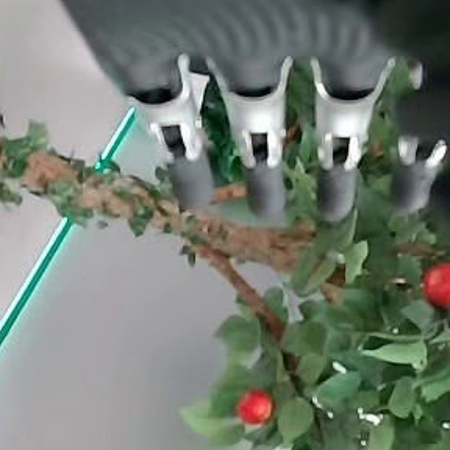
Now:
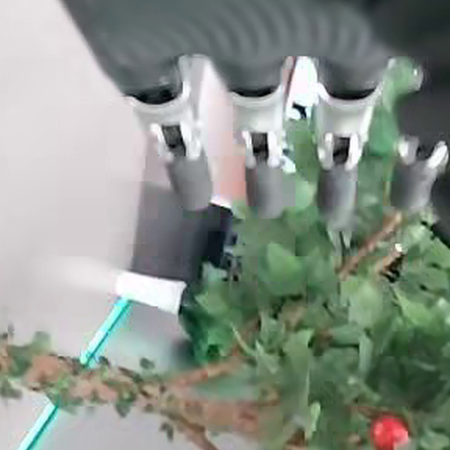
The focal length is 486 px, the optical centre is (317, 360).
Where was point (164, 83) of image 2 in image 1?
on the gripper
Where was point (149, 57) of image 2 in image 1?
on the gripper
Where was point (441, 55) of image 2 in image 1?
on the gripper
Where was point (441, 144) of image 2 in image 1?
on the gripper
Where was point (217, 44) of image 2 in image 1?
on the gripper
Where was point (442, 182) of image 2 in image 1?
on the gripper
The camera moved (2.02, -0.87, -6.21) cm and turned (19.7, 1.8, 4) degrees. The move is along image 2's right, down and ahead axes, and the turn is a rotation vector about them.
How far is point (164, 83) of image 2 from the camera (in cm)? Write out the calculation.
Same point in image 1: it moves with the camera, so can't triangulate
Depth by eye ≈ 10.5 cm
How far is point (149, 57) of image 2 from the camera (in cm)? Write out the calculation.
Same point in image 1: it moves with the camera, so can't triangulate
Depth by eye ≈ 8.2 cm
